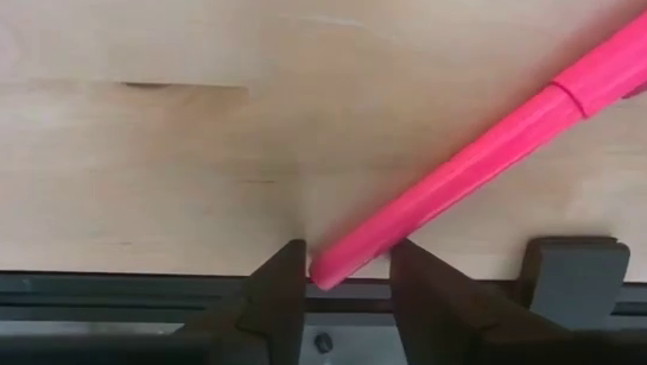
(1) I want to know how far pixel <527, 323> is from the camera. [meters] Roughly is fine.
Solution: Roughly 0.06 m
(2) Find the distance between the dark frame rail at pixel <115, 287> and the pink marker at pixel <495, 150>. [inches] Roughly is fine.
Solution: Roughly 4 in
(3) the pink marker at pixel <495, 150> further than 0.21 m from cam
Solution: No
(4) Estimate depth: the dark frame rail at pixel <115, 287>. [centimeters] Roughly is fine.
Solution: Roughly 10 cm
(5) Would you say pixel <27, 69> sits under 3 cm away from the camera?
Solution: No
